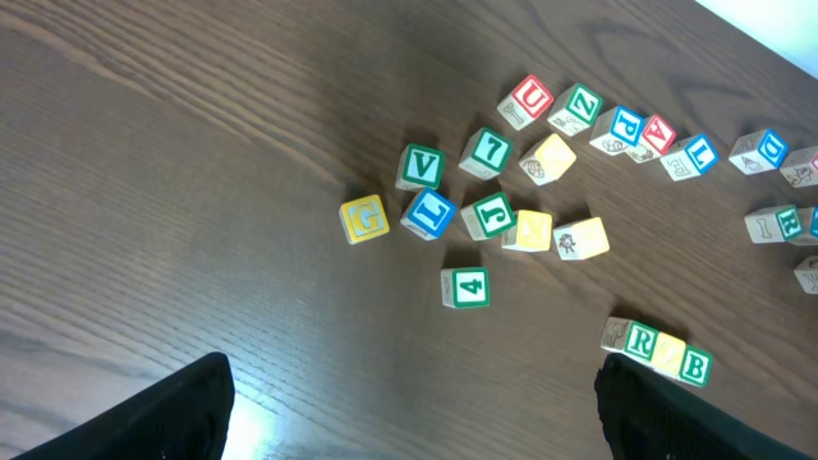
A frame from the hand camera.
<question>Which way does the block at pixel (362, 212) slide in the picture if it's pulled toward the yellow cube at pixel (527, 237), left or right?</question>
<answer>right</answer>
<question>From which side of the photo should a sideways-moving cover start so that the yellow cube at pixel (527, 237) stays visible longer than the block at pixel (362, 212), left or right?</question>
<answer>left</answer>
